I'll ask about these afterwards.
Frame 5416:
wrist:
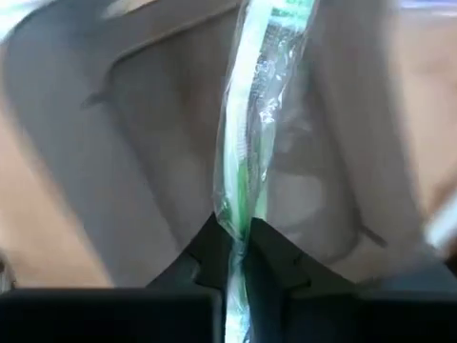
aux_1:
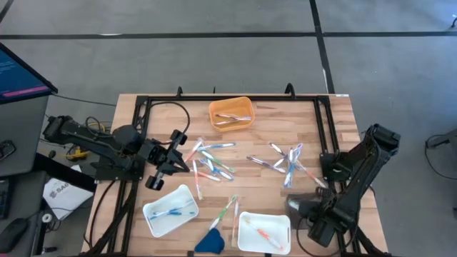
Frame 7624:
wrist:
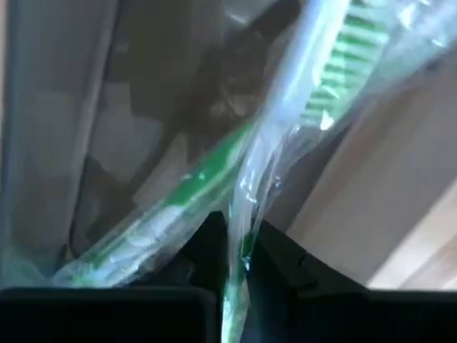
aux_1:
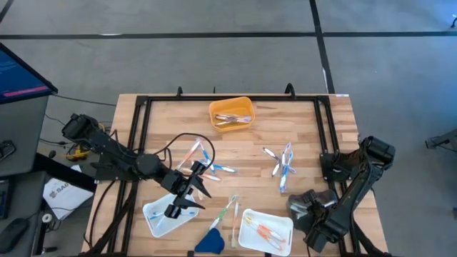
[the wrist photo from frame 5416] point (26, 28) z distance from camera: 159 mm
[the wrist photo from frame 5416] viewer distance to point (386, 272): 228 mm
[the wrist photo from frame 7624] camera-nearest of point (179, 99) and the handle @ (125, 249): Point (179, 99)
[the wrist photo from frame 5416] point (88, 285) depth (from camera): 207 mm
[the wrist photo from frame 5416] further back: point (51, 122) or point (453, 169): Point (453, 169)
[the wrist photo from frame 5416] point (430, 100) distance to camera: 195 mm
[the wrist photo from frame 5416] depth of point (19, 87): 166 mm
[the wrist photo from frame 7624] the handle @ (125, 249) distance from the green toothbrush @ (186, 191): 44 mm
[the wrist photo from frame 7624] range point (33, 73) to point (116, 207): 72 mm
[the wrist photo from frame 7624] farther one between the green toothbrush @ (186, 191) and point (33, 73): The green toothbrush @ (186, 191)
